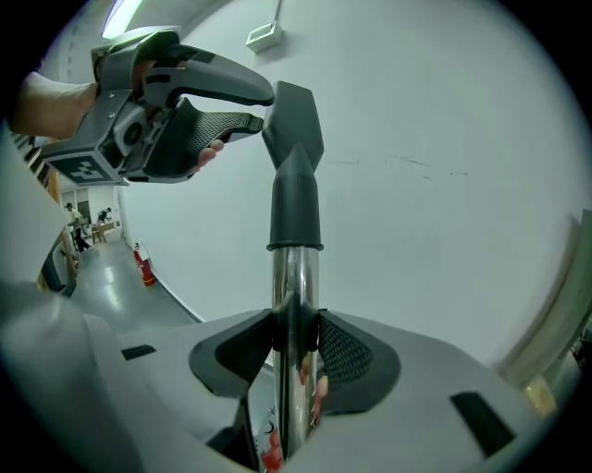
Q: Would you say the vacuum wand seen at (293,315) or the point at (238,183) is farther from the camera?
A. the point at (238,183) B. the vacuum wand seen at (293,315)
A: A.
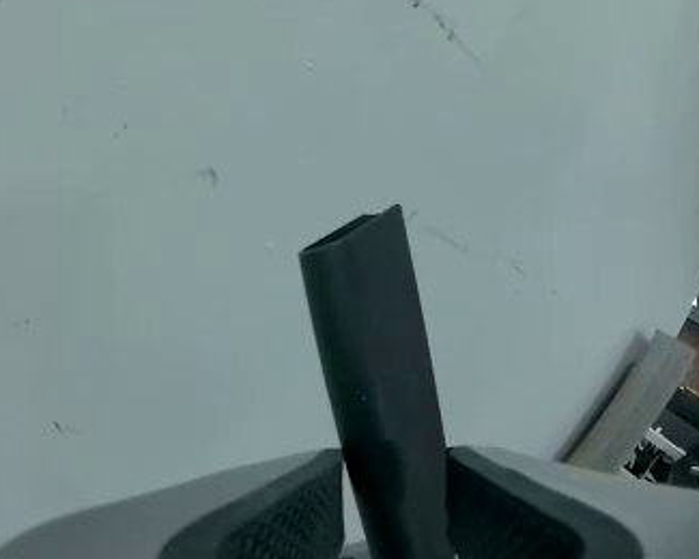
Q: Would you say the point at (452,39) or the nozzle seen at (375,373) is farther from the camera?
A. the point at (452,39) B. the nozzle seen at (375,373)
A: A.
